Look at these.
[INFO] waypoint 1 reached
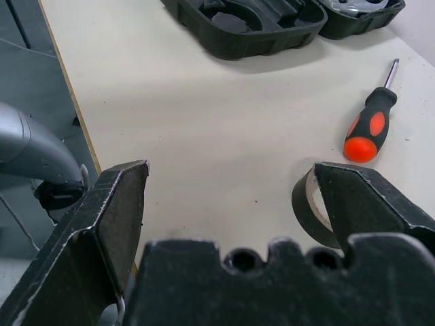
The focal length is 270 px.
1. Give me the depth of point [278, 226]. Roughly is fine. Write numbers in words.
Sixteen centimetres.
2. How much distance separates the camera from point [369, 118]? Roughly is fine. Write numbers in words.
Twenty-one centimetres.
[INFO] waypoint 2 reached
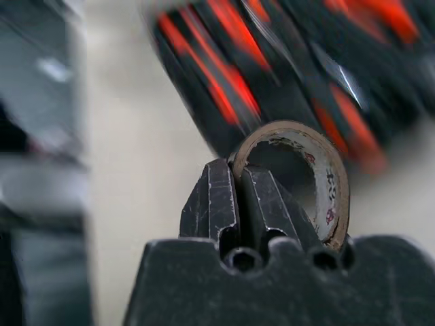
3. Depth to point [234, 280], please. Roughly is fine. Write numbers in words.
Five centimetres.
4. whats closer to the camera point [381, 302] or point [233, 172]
Point [381, 302].
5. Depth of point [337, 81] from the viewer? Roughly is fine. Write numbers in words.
Twenty centimetres.
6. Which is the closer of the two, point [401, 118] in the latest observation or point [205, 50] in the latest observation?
Point [401, 118] in the latest observation.
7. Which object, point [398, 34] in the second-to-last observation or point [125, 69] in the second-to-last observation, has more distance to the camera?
Point [398, 34] in the second-to-last observation.
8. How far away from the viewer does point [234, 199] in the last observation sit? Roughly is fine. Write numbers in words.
Seven centimetres.
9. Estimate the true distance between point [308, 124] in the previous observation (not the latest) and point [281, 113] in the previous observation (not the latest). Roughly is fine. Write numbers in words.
Two centimetres.
